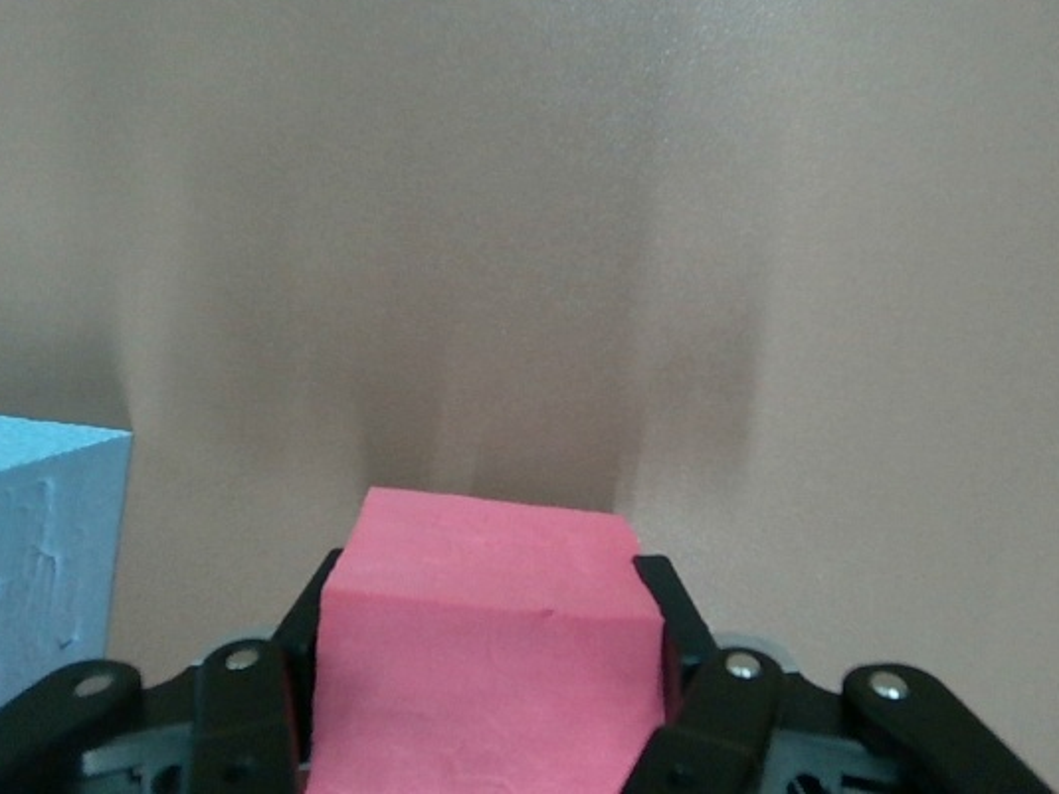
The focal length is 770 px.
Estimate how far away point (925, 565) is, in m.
0.192
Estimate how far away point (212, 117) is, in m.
0.191
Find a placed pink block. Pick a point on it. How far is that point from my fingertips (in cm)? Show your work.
Where the fingertips would meet: pixel (500, 617), depth: about 16.4 cm
Placed pink block: pixel (491, 630), depth: about 11.9 cm
Ahead = object depth - fingertip depth = 11.9 - 16.4 = -4.5 cm
Right of the fingertips: about 0.2 cm
Down from the fingertips: about -1.5 cm
Total distance = sqrt(ahead^2 + right^2 + down^2) = sqrt((-4.5)^2 + 0.2^2 + (-1.5)^2) = 4.7 cm
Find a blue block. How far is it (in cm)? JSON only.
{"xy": [16, 501], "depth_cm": 15.3}
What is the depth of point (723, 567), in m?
0.192
